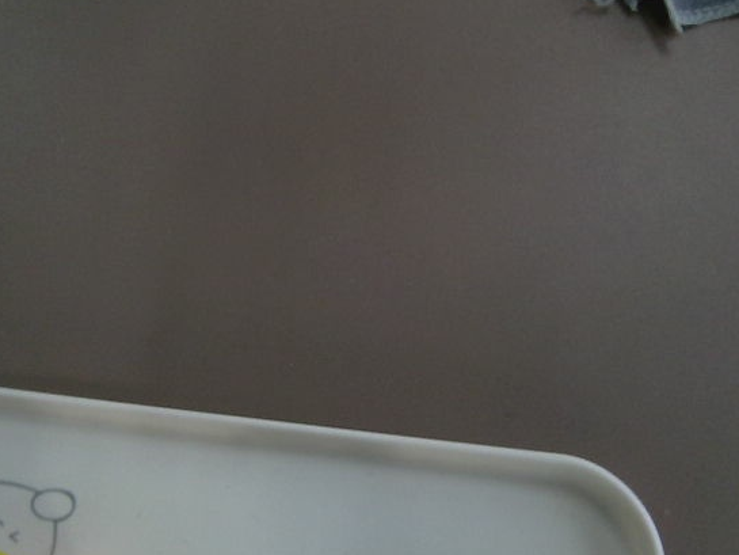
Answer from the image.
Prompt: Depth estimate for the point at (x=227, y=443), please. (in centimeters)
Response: 24.6 centimeters.

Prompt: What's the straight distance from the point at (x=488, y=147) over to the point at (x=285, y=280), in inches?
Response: 4.1 inches.

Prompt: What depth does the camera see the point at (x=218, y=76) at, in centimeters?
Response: 30.2 centimeters.

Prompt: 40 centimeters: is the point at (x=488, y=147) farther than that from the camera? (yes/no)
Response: No.

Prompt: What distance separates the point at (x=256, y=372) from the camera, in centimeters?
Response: 25.5 centimeters.

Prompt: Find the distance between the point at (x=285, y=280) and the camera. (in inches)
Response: 10.5 inches.

